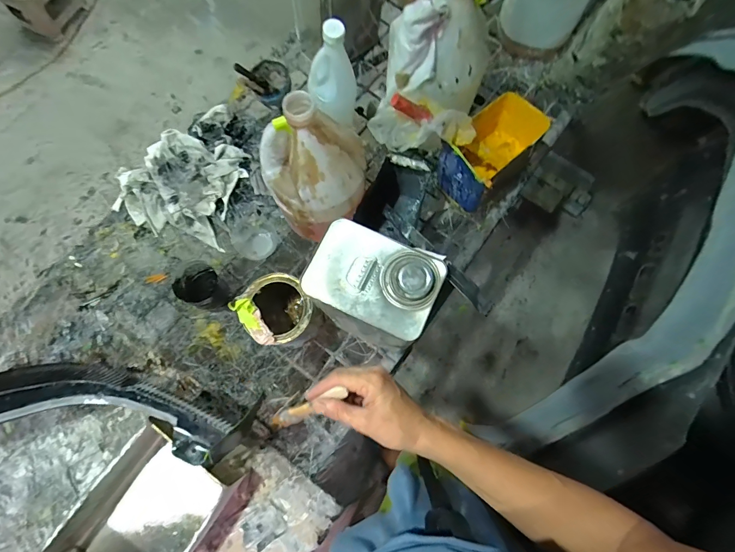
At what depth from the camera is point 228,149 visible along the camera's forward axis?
0.679 m

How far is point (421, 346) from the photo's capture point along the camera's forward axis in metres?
1.420

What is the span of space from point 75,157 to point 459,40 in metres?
1.812

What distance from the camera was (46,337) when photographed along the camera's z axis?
24.97 inches

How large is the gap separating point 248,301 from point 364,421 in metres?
0.254

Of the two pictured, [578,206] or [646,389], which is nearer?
[646,389]

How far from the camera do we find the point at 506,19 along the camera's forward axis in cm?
75.4

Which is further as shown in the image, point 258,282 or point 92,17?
point 92,17

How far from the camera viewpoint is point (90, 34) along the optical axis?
178.6 centimetres

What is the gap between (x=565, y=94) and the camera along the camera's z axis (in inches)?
27.69

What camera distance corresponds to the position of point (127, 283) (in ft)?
2.209

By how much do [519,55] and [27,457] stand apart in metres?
1.206

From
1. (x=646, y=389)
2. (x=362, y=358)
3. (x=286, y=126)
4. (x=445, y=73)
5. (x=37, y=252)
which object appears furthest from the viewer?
(x=37, y=252)

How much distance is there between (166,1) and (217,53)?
516mm

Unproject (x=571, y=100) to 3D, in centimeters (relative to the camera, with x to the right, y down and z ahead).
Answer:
(40.4, -34.9, 70.6)

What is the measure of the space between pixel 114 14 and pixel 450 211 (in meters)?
2.239

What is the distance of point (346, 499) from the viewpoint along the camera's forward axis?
1.305 metres

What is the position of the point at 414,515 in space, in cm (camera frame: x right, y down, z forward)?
(6.2, 31.3, 46.7)

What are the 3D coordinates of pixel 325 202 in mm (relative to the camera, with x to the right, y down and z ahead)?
(-61, -105, 508)

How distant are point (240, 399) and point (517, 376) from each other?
3.724ft

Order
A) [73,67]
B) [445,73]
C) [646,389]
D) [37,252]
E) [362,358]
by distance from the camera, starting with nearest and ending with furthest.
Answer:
[445,73], [362,358], [646,389], [37,252], [73,67]

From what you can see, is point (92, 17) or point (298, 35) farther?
point (92, 17)

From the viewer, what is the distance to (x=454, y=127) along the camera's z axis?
0.563m
